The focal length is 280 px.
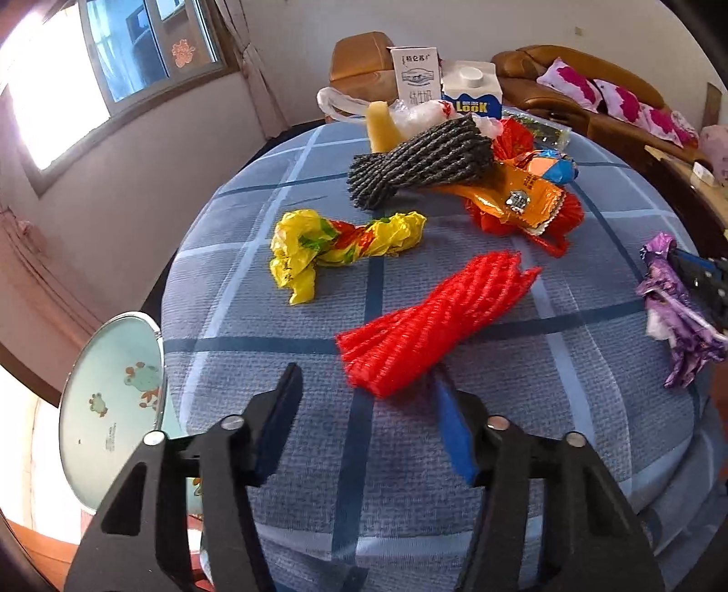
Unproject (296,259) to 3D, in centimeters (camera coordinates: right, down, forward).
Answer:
(-4.3, -2.5, 17.4)

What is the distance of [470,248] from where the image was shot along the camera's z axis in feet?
0.613

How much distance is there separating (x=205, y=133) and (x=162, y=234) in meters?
0.771

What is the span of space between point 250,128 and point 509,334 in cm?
245.6

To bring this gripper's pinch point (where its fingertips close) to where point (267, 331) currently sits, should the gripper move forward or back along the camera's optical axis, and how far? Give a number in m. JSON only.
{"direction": "forward", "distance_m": 0.034}

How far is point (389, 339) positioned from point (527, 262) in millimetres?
121

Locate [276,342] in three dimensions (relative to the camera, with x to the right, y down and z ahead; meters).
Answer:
(-0.052, 0.025, 0.158)

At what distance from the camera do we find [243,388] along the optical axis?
139mm

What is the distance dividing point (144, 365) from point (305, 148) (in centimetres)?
37.2

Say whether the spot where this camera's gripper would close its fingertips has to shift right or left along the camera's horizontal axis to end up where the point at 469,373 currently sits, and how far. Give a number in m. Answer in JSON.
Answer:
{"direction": "right", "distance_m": 0.052}

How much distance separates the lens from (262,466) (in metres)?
0.064

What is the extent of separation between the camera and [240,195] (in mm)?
293

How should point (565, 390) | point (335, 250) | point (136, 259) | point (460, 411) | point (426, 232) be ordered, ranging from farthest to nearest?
point (136, 259)
point (426, 232)
point (335, 250)
point (565, 390)
point (460, 411)

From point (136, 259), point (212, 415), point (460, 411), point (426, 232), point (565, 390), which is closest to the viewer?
point (460, 411)

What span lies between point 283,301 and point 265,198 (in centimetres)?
15.8

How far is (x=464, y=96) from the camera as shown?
251 mm

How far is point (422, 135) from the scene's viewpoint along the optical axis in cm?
16.3

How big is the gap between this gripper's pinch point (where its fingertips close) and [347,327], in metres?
0.037

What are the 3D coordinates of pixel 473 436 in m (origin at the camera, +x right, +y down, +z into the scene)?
(0.031, 0.039, 0.070)

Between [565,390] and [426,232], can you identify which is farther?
[426,232]

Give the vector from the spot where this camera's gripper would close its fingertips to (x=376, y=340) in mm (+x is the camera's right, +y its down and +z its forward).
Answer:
(6, -16, -6)

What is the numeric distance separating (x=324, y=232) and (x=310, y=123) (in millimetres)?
2621

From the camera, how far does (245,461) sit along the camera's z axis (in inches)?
2.47

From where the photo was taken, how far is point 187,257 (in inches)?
9.15

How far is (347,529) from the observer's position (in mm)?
86

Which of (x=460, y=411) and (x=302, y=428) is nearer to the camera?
(x=460, y=411)

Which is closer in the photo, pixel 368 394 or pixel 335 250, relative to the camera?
pixel 368 394
